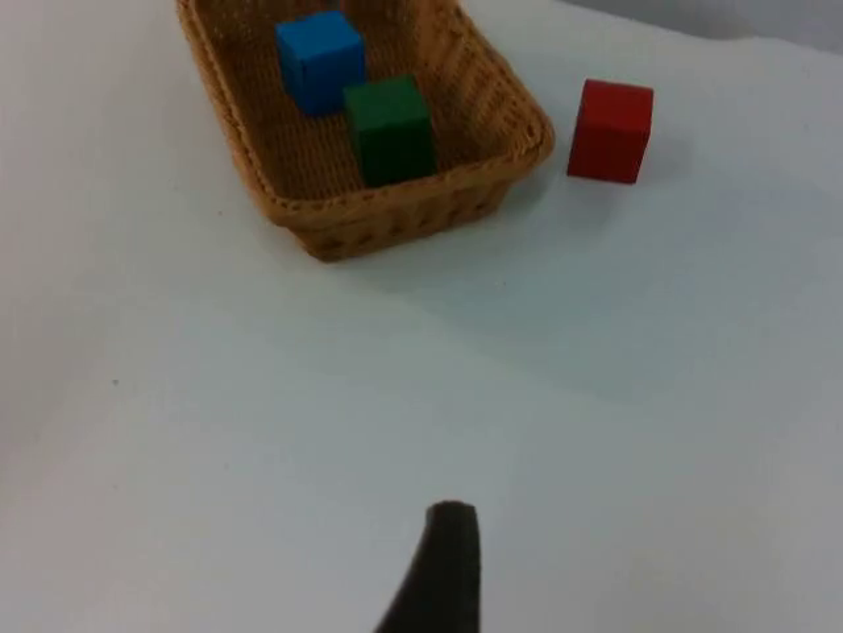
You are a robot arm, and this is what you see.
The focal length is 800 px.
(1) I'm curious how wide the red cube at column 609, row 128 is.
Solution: 5 centimeters
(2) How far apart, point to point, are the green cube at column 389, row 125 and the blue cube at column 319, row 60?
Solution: 9 centimeters
